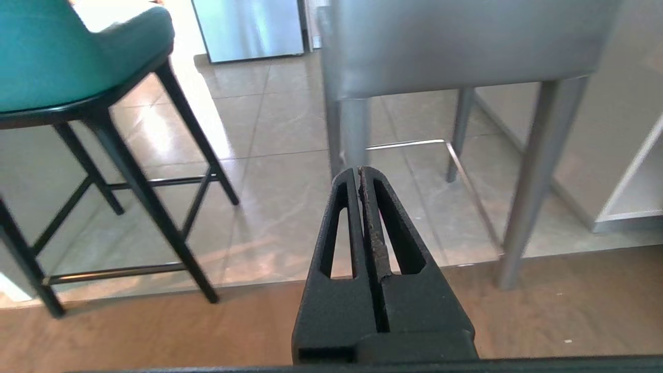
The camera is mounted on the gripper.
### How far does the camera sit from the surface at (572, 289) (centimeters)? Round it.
about 79 cm

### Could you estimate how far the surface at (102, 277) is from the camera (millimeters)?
about 775 mm

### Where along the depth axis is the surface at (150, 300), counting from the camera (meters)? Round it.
about 0.86 m

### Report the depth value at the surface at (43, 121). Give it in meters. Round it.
about 0.51 m

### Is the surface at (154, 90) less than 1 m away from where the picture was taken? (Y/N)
N

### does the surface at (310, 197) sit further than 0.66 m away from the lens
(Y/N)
Y

